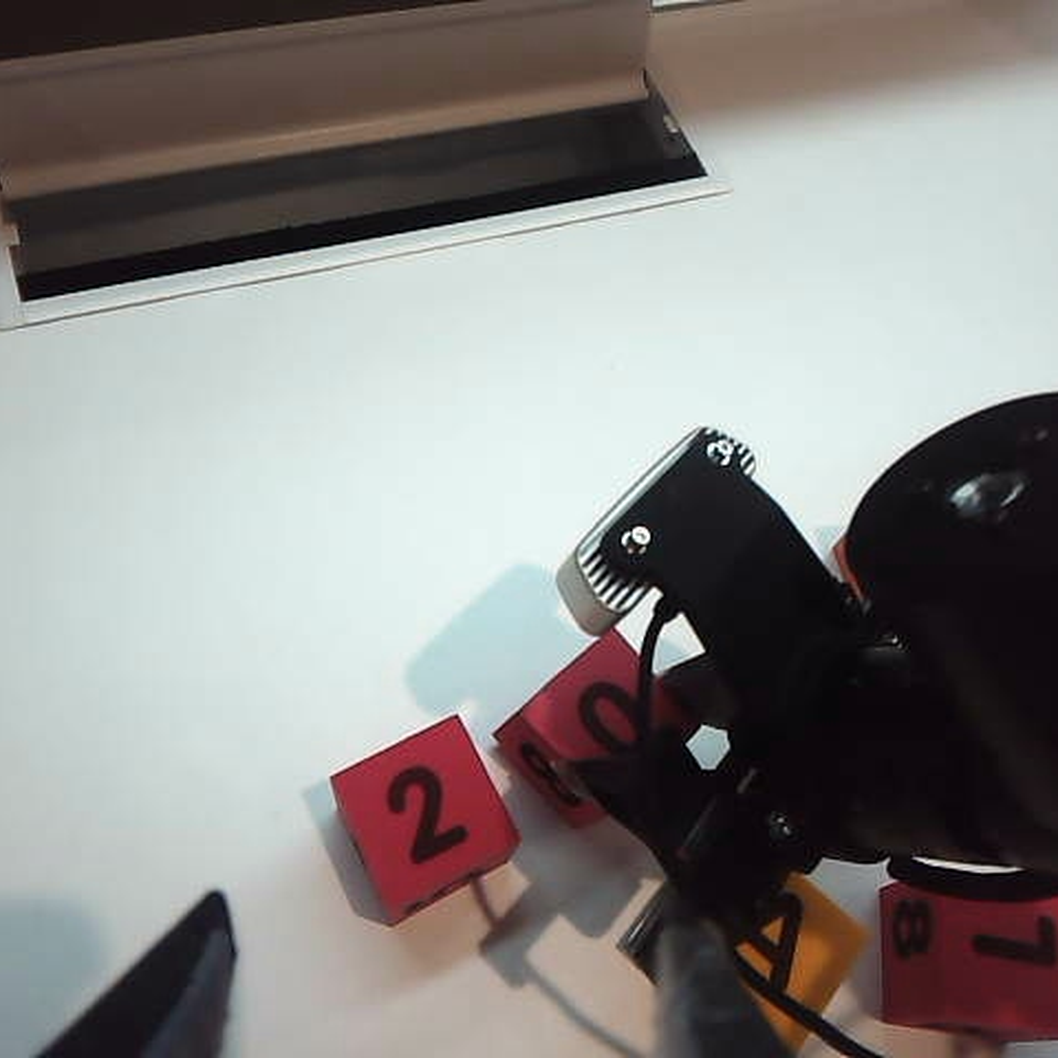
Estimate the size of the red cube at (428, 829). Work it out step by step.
Real size ≈ 5.3 cm
Edge pixels: (388, 750), (458, 887)
Apparent size = √((458 - 388)² + (887 - 750)²) = 154 px
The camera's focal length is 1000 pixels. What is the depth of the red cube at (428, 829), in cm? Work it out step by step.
Depth = focal length · real size / apparent size = 1000 · 5.3 / 154 = 34.4 cm
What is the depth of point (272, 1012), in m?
0.357
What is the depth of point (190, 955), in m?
0.084
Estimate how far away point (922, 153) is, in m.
0.622
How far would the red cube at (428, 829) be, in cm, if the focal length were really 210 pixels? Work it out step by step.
Depth = focal length · real size / apparent size = 210 · 5.3 / 154 = 7.2 cm
